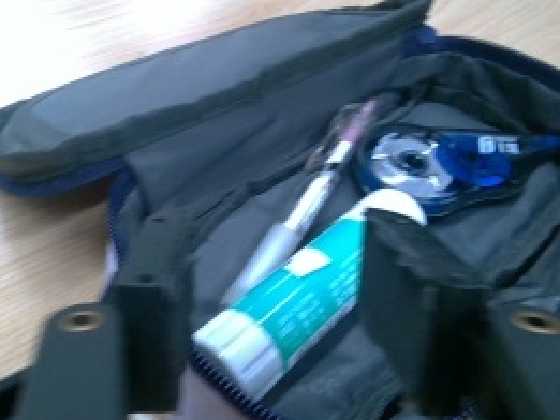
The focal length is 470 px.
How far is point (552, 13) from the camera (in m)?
0.346
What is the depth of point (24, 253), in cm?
18.2
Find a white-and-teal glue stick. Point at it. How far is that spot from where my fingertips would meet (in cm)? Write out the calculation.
Where the fingertips would meet: at (273, 246), depth ≈ 11.2 cm
White-and-teal glue stick: at (258, 337), depth ≈ 12.3 cm
Ahead = object depth − fingertip depth = 12.3 − 11.2 = 1.1 cm
Right of the fingertips ≈ -0.3 cm
Down from the fingertips ≈ 2.4 cm
Distance = √(ahead² + right² + down²) = √(1.1² + (-0.3)² + 2.4²) = 2.7 cm
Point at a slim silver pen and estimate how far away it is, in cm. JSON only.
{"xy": [284, 236], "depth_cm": 16.8}
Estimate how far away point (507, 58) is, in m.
0.223
